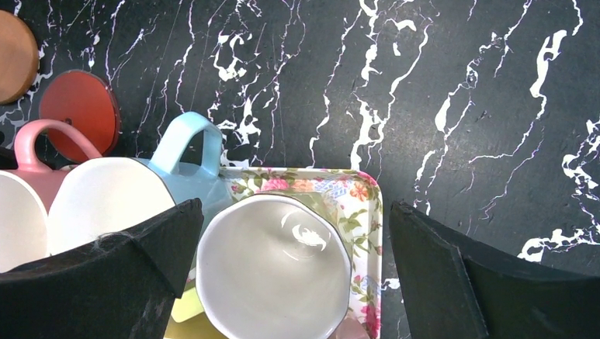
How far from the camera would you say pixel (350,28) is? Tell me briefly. Maybe 271 mm.
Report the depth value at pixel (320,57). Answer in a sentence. That's 277 mm.
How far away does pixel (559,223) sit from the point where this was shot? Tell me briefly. Maybe 247 mm.
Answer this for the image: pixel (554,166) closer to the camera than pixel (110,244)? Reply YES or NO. NO
